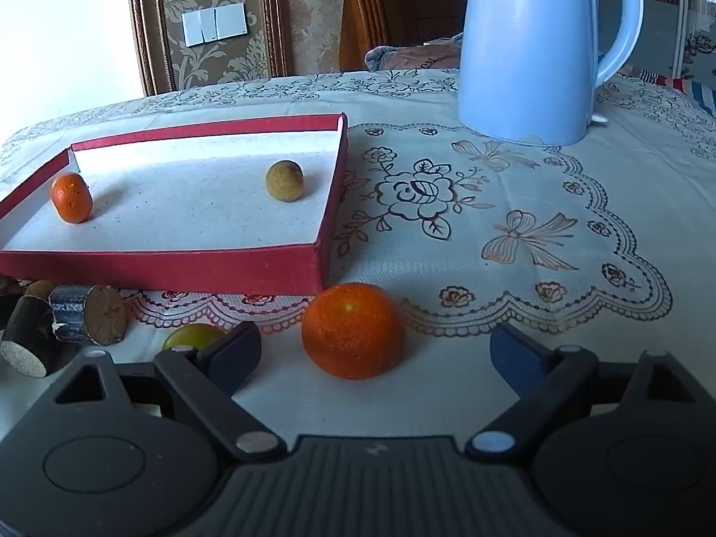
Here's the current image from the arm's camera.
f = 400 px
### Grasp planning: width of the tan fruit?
Approximately 3 cm.

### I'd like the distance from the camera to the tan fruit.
Approximately 27 cm.

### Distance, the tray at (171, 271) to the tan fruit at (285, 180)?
Approximately 10 cm.

